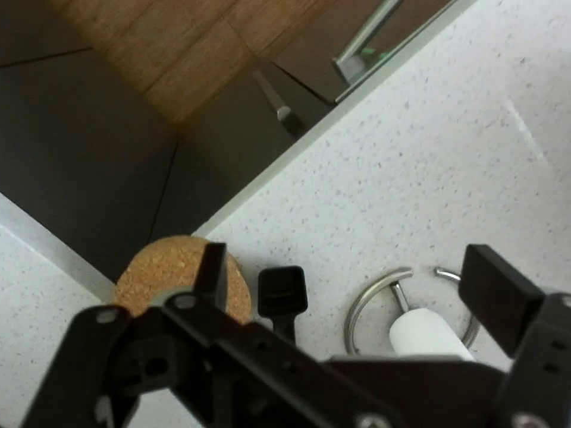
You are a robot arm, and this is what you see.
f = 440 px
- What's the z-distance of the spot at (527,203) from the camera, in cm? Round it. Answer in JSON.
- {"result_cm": 40}
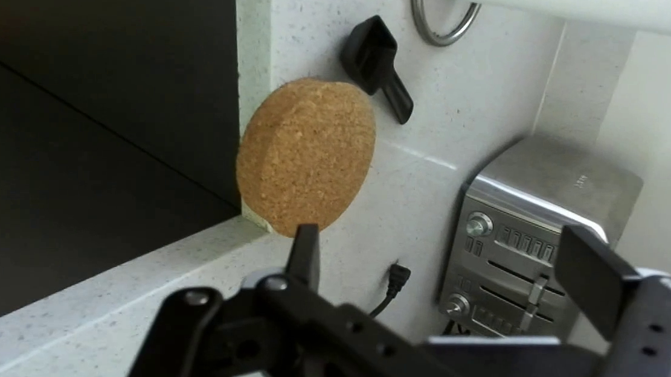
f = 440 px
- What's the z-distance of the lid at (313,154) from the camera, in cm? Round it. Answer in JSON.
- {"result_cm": 29}
